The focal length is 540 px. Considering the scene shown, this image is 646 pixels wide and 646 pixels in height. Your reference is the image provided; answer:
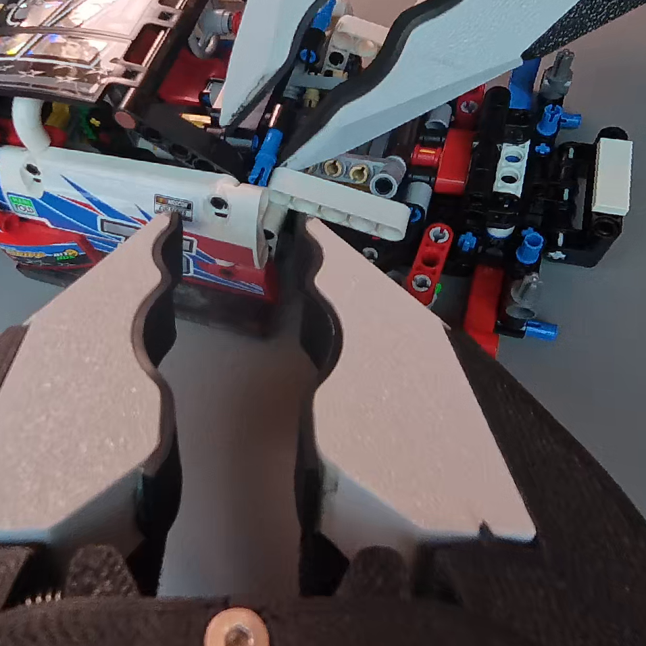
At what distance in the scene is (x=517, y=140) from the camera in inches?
6.61

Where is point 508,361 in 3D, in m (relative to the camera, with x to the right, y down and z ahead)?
(0.051, 0.010, 0.168)

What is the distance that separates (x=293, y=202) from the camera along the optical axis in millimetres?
149

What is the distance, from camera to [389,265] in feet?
0.553

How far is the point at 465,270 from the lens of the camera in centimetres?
17.3

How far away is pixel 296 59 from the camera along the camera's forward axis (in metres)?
0.168

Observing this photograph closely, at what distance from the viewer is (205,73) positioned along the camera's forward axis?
15.7cm

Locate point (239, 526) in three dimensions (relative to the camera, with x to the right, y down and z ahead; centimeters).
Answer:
(-2.5, 5.5, 15.4)

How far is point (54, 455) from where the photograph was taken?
2.73 inches

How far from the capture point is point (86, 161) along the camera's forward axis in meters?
0.144

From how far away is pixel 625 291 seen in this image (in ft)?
0.574
